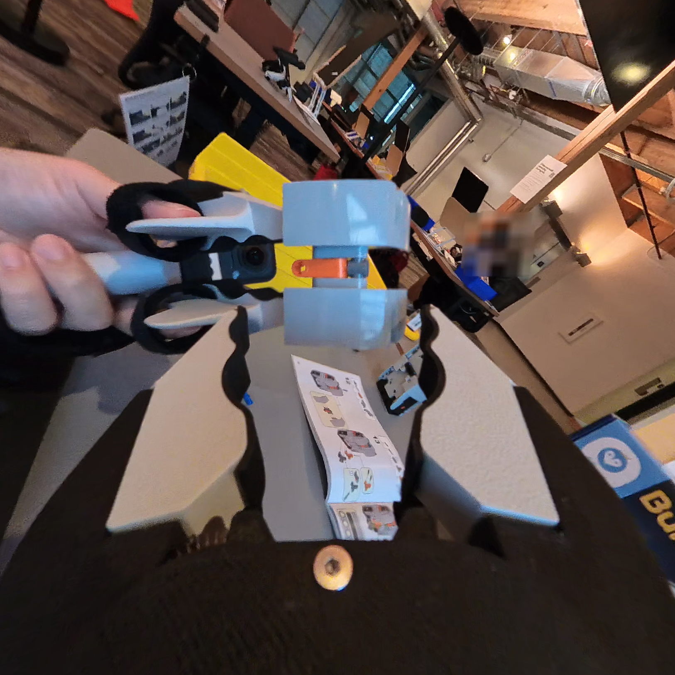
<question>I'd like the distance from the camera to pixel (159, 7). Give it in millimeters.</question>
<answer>1365 millimeters</answer>
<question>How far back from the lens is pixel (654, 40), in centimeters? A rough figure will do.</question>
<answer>246 centimeters</answer>
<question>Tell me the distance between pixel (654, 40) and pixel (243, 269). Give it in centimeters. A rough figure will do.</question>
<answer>394 centimeters</answer>
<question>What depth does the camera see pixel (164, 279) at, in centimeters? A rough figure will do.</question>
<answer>19 centimeters</answer>
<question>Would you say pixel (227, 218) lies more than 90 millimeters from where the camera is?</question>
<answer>yes</answer>
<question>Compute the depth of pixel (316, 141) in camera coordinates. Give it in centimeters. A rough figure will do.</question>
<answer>148 centimeters</answer>
